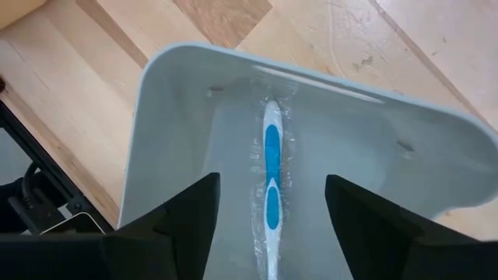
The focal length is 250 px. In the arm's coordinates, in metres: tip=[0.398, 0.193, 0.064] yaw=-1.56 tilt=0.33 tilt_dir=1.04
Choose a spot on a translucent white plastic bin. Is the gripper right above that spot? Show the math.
Translucent white plastic bin: pixel (346, 131)
Going straight down, the gripper lands at: (293, 149)
Error right in the image ≈ 0.034 m
Error up in the image ≈ 0.015 m
Image right, in the arm's axes = (cos(yaw), sin(yaw)) = (cos(-1.56), sin(-1.56)) = (0.011, -1.000)
Image up, in the arm's axes = (-sin(yaw), cos(yaw)) = (1.000, 0.011)
Move = error right * image right + error up * image up = 0.034 * (0.011, -1.000) + 0.015 * (1.000, 0.011) = (0.015, -0.034) m
Goal = tip + move = (0.398, 0.193) + (0.015, -0.034) = (0.413, 0.159) m
Length of the move = sqrt(0.015^2 + (-0.034)^2) = 0.037 m
Lined up (within 0.02 m)? 0.037 >= 0.02, so no
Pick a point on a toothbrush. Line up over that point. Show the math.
Toothbrush: pixel (272, 120)
Going straight down, the gripper lands at: (293, 149)
Error right in the image ≈ -0.015 m
Error up in the image ≈ 0.020 m
Image right, in the arm's axes = (cos(yaw), sin(yaw)) = (cos(-1.56), sin(-1.56)) = (0.011, -1.000)
Image up, in the arm's axes = (-sin(yaw), cos(yaw)) = (1.000, 0.011)
Move = error right * image right + error up * image up = -0.015 * (0.011, -1.000) + 0.020 * (1.000, 0.011) = (0.020, 0.015) m
Goal = tip + move = (0.398, 0.193) + (0.020, 0.015) = (0.418, 0.208) m
Length of the move = sqrt(0.020^2 + 0.015^2) = 0.025 m
Lined up already (within 0.02 m)? 0.025 >= 0.02, so no
